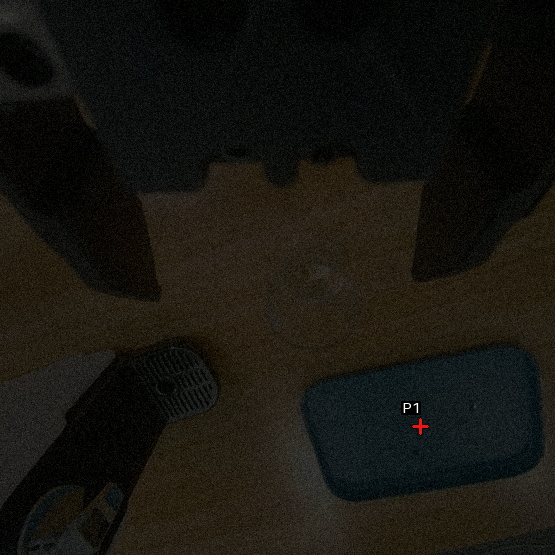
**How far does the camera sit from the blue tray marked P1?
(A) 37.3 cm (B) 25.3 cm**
A

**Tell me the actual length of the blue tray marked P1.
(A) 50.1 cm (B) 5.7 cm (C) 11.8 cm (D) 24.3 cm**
D

